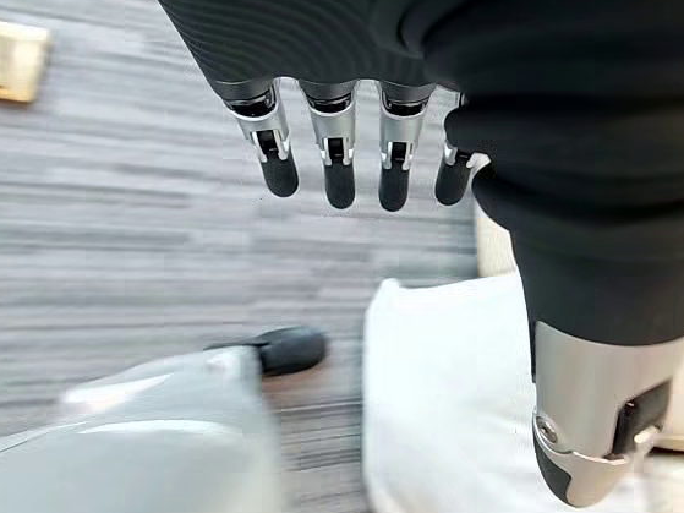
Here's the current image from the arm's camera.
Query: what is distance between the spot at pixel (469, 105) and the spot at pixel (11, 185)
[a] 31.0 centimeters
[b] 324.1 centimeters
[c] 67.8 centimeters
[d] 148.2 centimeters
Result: c
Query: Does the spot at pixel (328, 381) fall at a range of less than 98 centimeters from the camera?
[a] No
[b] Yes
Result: b
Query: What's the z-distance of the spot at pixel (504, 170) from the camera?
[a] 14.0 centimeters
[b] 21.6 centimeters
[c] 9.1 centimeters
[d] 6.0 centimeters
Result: d
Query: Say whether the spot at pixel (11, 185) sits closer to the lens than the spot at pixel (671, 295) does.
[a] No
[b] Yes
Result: a
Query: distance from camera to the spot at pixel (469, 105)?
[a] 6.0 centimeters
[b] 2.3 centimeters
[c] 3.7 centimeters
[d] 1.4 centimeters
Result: a
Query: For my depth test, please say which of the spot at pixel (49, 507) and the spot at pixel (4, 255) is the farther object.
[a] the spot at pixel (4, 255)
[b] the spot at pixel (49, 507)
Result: a
